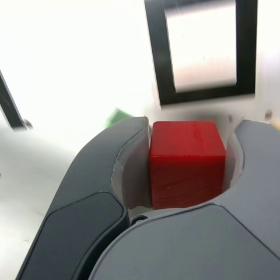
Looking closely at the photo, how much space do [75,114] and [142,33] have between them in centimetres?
11.6

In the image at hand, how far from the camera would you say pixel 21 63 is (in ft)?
0.816

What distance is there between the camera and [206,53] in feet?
0.712

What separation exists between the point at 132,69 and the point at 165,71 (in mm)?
34

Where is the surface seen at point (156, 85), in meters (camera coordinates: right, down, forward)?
(0.018, -0.057, 0.238)

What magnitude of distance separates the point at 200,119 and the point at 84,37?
5.75 inches

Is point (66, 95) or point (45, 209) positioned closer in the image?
point (66, 95)

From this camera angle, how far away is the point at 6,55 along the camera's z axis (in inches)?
9.73

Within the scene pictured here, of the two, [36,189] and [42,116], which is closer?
[42,116]

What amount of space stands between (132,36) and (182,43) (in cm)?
4.9

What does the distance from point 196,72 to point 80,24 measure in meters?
0.123

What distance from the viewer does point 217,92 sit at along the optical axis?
23.2 cm

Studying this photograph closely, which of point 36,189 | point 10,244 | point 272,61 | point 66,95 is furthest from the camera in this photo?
point 10,244

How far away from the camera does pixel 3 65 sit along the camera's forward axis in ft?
0.829

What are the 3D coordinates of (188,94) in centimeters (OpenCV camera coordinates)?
(5.1, -4.8, 23.7)

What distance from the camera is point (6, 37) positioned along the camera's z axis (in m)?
0.238

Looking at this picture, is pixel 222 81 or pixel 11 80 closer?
pixel 222 81

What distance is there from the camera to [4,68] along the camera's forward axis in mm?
254

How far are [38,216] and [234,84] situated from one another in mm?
334

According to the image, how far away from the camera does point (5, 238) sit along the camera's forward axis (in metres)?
0.392

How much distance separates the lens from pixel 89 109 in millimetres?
262

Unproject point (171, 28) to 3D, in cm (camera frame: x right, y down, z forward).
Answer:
(2.9, -10.4, 21.2)

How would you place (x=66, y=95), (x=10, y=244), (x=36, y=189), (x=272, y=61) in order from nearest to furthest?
(x=272, y=61), (x=66, y=95), (x=36, y=189), (x=10, y=244)
